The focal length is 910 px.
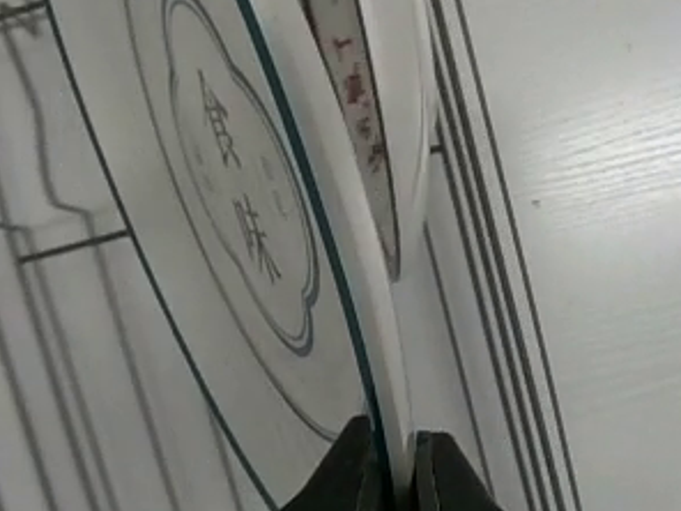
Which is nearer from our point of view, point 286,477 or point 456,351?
point 286,477

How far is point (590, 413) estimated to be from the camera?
0.421m

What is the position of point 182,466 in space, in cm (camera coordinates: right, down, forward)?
(-7.9, 10.6, 45.5)

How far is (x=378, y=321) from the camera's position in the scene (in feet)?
0.375

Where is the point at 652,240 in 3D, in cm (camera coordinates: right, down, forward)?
(14.4, -0.7, 41.1)

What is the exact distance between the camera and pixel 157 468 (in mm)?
457

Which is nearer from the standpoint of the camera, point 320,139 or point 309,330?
point 320,139

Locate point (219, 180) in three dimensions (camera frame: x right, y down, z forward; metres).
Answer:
(-0.025, -0.015, 0.193)

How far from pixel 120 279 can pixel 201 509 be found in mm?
122

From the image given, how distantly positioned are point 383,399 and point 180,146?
103 millimetres

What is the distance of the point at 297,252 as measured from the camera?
170mm

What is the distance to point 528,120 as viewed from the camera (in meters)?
0.416

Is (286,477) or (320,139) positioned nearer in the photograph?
(320,139)

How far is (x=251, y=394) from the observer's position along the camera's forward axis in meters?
0.219

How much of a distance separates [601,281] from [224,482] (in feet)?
0.688

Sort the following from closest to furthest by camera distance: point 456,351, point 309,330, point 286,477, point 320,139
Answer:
point 320,139
point 309,330
point 286,477
point 456,351

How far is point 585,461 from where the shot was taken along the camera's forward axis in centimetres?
42.3

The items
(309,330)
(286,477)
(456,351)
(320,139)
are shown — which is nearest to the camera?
(320,139)

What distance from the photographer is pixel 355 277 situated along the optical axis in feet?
0.367

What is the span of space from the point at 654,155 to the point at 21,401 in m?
0.332

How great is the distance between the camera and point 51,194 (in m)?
0.451

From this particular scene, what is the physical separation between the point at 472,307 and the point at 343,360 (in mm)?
265

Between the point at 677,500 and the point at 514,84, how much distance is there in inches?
8.36
